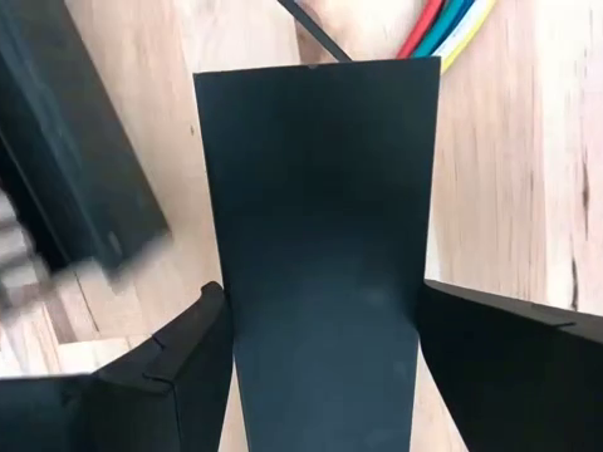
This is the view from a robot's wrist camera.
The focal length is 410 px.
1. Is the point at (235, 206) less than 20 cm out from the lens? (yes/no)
yes
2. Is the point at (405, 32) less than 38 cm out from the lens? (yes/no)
yes
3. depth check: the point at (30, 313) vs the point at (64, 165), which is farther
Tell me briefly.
The point at (30, 313), by depth.
